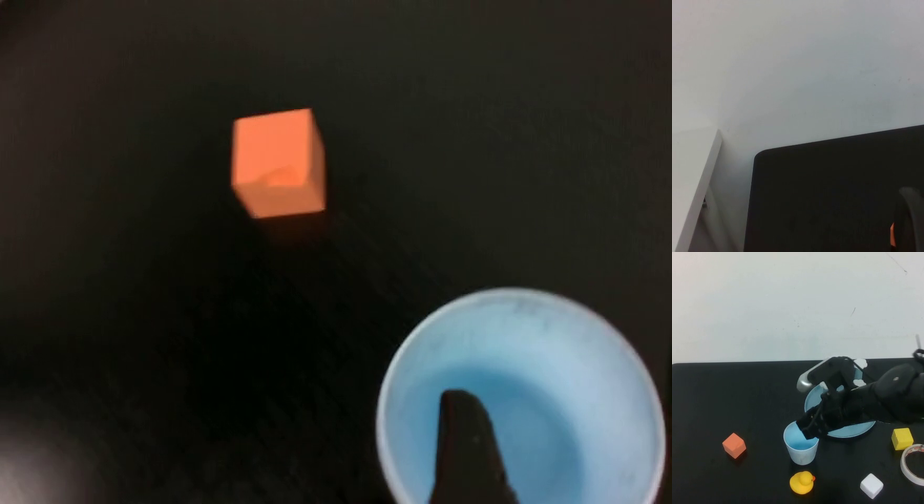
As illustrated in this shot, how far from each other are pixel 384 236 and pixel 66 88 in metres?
0.213

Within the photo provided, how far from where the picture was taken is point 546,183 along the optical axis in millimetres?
302

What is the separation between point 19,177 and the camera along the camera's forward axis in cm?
35.8

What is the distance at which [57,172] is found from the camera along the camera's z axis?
1.165 feet

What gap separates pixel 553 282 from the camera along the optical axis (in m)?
0.284

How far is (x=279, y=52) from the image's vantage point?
35.8cm

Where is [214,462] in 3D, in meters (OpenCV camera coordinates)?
(-0.050, 0.089, 0.281)

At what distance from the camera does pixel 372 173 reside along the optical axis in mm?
320

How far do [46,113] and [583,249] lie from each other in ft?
0.990

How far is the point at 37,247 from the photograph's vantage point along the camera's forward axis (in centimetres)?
33.9

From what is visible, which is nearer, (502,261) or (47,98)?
(502,261)

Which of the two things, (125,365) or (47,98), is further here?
(47,98)

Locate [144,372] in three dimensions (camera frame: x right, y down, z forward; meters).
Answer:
(-0.086, 0.053, 0.303)

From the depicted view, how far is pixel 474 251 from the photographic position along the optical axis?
0.296 meters

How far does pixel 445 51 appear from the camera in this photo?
13.35 inches

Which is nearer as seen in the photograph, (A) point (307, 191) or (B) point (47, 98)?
(A) point (307, 191)

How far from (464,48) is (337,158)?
0.090 metres

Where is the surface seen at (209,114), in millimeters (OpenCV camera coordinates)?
(-65, -80, 351)

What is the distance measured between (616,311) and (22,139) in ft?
1.071

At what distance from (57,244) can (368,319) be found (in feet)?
0.563

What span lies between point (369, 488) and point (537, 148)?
177 mm
